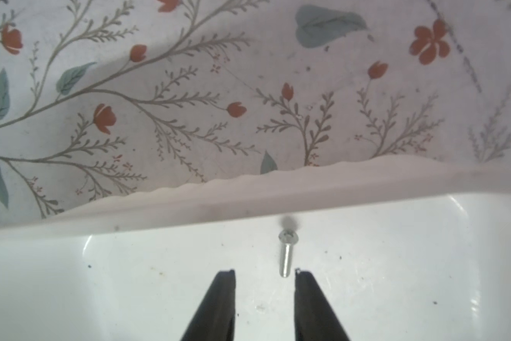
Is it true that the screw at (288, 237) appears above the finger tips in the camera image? Yes
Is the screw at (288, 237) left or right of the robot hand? Right
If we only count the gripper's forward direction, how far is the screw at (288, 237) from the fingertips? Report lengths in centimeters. ~3.7 centimeters
